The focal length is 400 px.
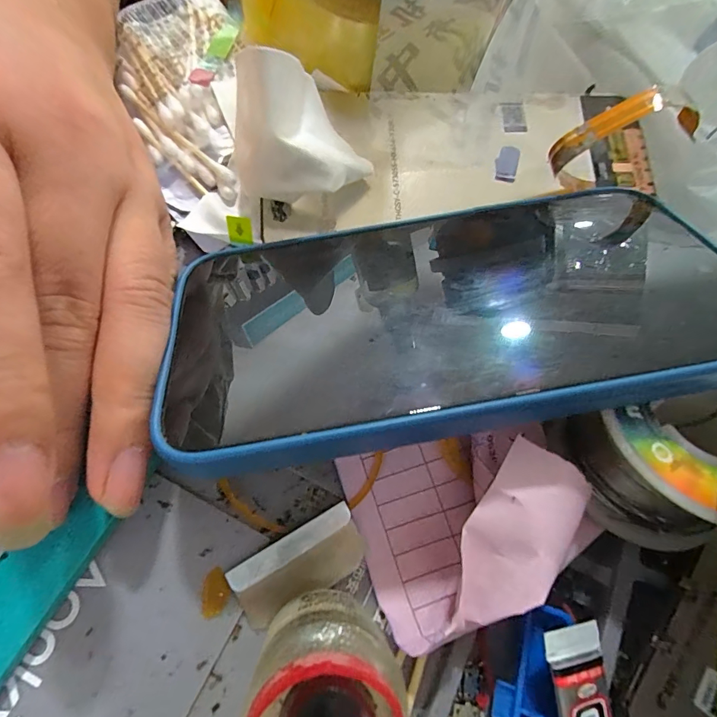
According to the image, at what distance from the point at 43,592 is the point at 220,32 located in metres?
0.215

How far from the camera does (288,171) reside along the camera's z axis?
13.1cm

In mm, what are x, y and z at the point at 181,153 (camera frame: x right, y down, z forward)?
(-69, -79, 154)

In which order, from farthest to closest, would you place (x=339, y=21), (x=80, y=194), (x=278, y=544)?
(x=339, y=21)
(x=278, y=544)
(x=80, y=194)

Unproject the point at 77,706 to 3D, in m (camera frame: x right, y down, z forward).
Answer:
(-0.073, 0.090, 0.102)

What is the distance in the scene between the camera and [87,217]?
3.81 inches

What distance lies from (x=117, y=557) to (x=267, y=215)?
0.401 feet

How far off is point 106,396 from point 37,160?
0.183 feet

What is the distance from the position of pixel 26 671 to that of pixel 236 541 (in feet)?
0.194

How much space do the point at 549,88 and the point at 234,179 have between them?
0.140 meters

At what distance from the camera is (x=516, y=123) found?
0.168 meters

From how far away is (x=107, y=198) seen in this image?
0.101m

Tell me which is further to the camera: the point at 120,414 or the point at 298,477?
the point at 298,477

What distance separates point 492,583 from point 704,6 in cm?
27.6

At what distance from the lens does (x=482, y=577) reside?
103 mm

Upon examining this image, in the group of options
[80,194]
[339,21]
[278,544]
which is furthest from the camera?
[339,21]

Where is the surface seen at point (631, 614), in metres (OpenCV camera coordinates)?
(0.079, 0.074, 0.117)

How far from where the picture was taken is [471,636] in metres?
0.113

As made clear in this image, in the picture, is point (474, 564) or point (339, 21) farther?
point (339, 21)

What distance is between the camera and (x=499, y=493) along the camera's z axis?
0.104m

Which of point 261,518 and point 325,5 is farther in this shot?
point 325,5

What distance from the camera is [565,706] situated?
98 millimetres

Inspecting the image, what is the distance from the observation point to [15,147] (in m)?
0.085
